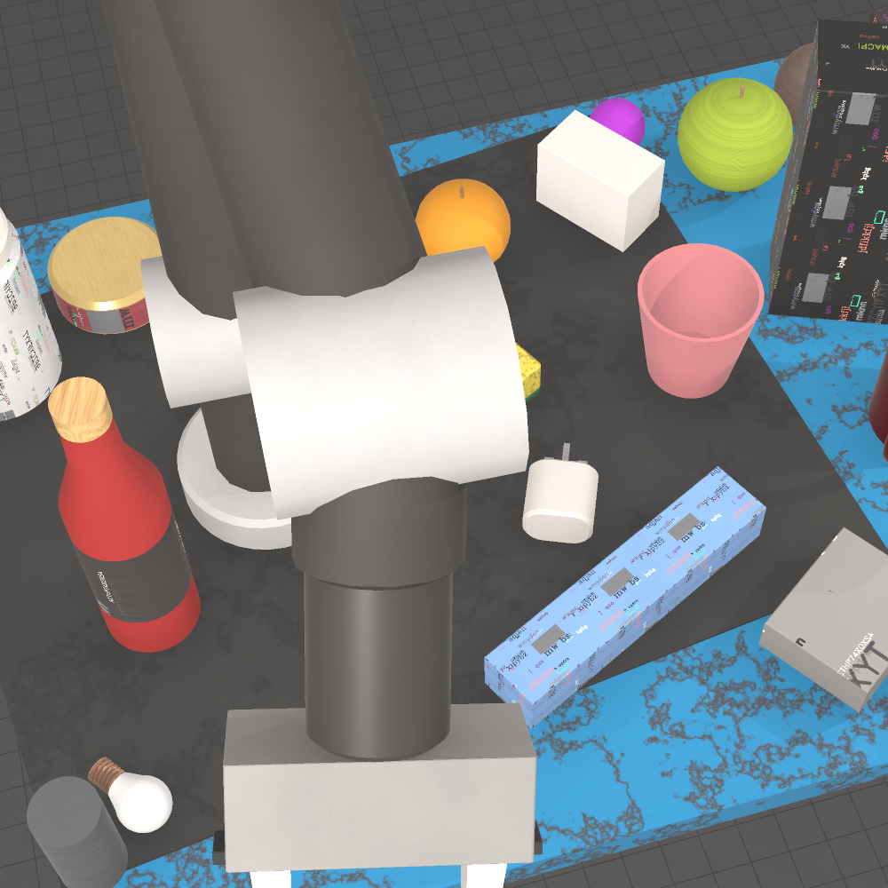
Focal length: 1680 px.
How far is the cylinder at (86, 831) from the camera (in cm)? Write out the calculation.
Physical span: about 3.8 cm
Edges: (45, 853), (110, 819)
Span in pixels = sqrt((110 - 45)^2 + (853 - 819)^2) = 73 px
Depth = focal length * physical span / span in pixels = 1680 * 3.8 / 73 = 87.5 cm
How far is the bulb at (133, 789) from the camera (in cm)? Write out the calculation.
Physical span: about 2.7 cm
Edges: (113, 805), (152, 776)
Span in pixels = sqrt((152 - 113)^2 + (805 - 776)^2) = 49 px
Depth = focal length * physical span / span in pixels = 1680 * 2.7 / 49 = 92.6 cm
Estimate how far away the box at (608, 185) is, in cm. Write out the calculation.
Physical span: about 10.3 cm
Edges: (538, 144), (658, 215)
Span in pixels = sqrt((658 - 538)^2 + (215 - 144)^2) = 139 px
Depth = focal length * physical span / span in pixels = 1680 * 10.3 / 139 = 124.5 cm
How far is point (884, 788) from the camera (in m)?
1.762
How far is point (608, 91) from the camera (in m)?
2.330
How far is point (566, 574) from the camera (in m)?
1.067
